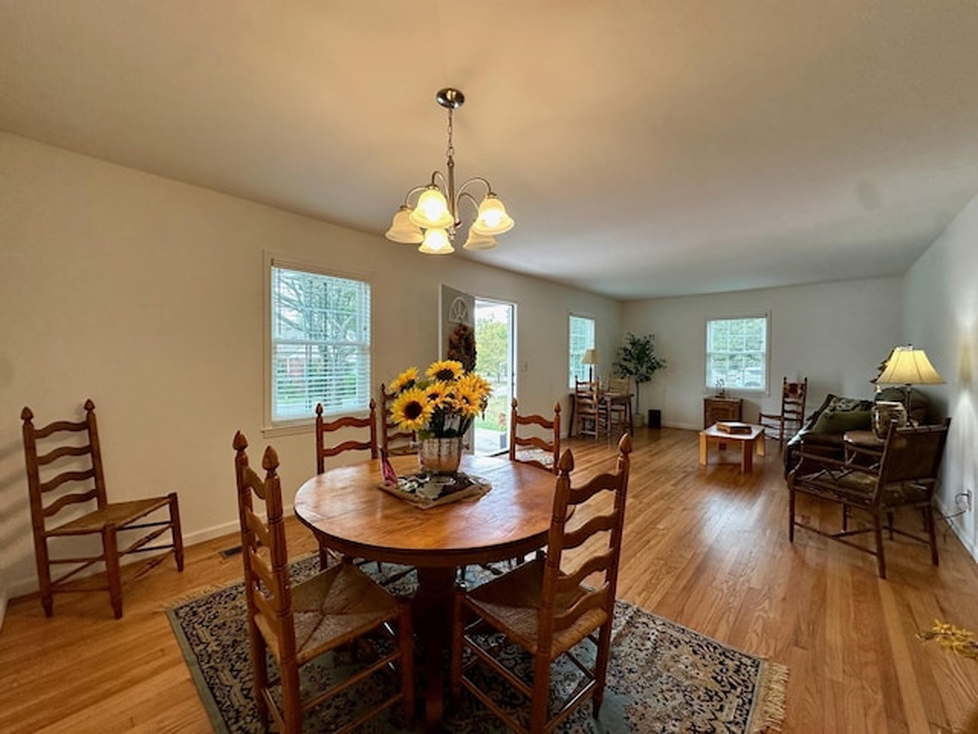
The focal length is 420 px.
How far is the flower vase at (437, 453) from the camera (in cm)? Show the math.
Opposite edges: (418, 455), (461, 455)
True size ≈ 18.7 cm
Size in pixels = 461 - 418 = 43 px
Depth = focal length × true size / size in pixels = 420 × 18.7 / 43 = 182.7 cm
